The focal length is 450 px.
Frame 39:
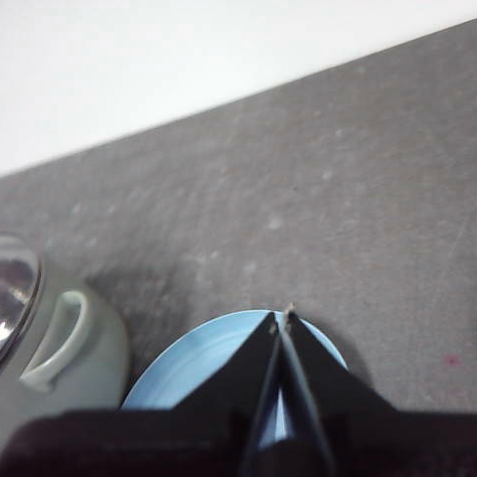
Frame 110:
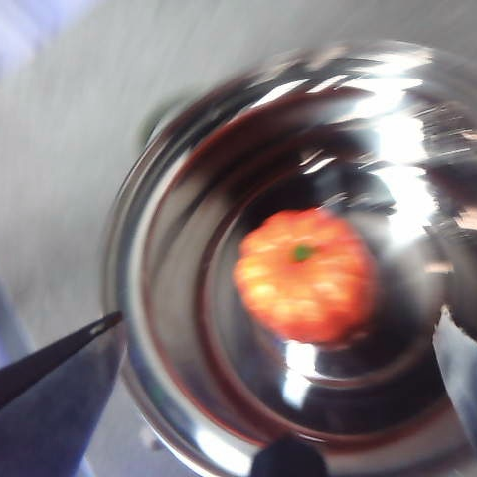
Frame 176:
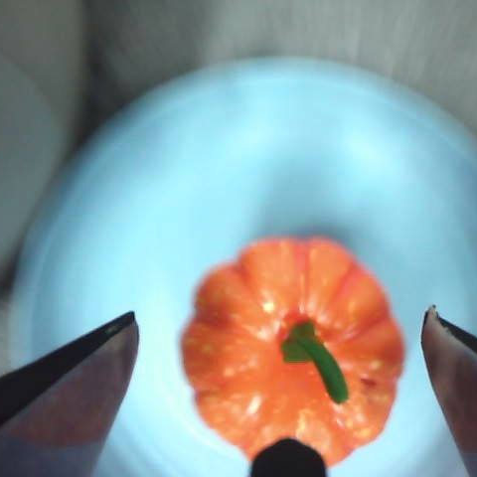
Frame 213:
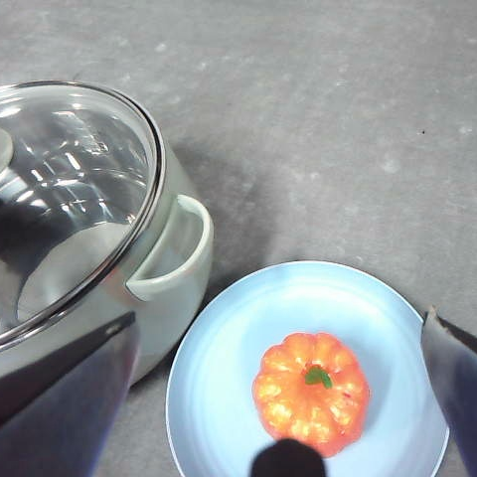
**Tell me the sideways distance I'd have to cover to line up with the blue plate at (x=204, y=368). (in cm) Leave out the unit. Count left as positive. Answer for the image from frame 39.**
6.7

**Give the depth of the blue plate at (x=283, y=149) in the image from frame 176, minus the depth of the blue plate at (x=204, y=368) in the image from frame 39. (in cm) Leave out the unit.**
-19.5

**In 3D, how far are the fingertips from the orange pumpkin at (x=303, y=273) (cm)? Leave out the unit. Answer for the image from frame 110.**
10.8

